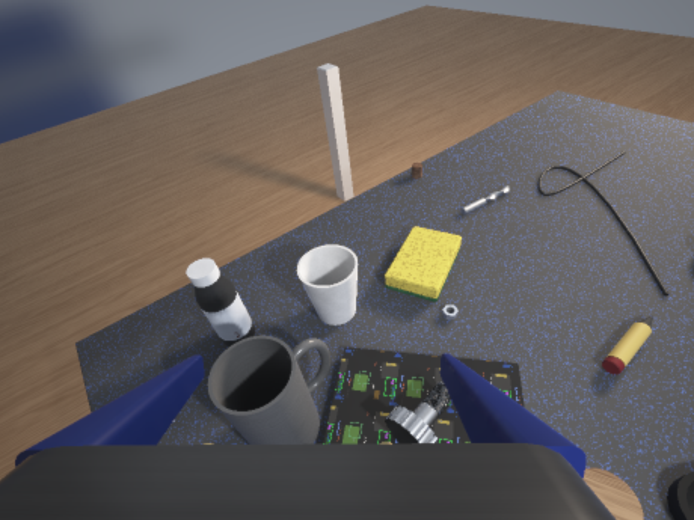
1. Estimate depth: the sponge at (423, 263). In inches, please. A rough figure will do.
Around 19 inches
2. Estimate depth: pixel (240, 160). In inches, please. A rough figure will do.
Around 105 inches
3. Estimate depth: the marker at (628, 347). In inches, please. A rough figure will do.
Around 14 inches
